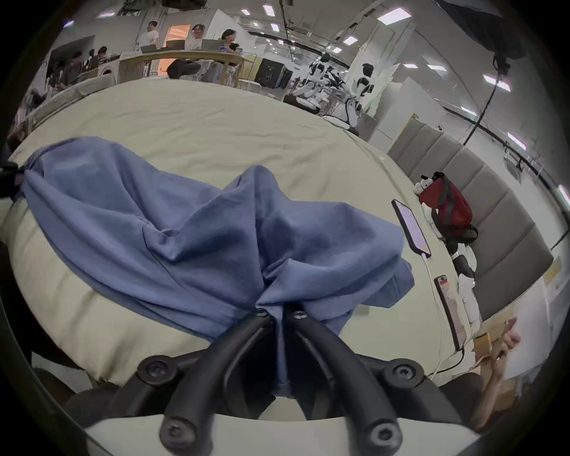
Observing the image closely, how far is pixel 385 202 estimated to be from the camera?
351mm

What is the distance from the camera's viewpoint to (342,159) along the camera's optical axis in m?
0.42

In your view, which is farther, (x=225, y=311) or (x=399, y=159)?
(x=399, y=159)

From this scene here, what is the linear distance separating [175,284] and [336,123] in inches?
116.59

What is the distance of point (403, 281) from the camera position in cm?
12.8

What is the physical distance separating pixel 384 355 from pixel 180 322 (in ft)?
0.61

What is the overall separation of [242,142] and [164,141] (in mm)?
135

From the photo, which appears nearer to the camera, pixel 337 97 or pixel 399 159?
pixel 399 159

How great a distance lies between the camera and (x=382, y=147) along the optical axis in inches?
99.45

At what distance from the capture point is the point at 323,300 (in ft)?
0.35

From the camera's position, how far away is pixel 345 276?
0.338 feet

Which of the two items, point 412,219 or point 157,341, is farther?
point 412,219

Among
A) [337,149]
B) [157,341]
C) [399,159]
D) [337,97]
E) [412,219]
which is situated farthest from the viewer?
[337,97]

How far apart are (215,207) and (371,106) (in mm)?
3748

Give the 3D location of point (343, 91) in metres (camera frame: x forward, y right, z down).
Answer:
(2.088, 0.964, -2.251)

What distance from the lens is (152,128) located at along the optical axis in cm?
21.3

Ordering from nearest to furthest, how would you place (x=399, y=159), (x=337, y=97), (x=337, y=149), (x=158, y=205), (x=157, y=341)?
(x=157, y=341) < (x=158, y=205) < (x=337, y=149) < (x=399, y=159) < (x=337, y=97)

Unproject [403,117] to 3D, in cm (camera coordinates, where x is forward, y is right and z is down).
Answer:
(201.0, 202.5, -189.0)

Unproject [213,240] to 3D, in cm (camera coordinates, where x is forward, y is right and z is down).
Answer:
(11.0, -5.0, 0.9)

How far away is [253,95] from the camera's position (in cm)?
69.0

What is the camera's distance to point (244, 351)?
0.203 ft

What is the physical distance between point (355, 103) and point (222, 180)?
3.04 meters

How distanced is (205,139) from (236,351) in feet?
0.96
